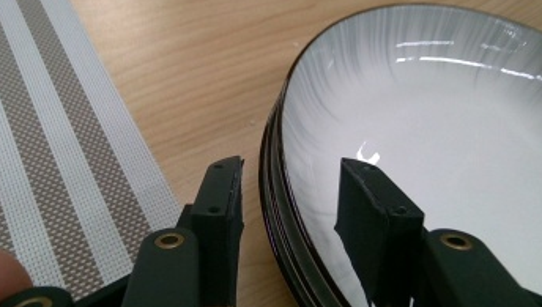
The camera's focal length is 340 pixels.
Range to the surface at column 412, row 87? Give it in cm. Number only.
19.0
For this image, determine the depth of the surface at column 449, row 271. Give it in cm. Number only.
6.0
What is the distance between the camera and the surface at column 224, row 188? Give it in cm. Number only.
8.3
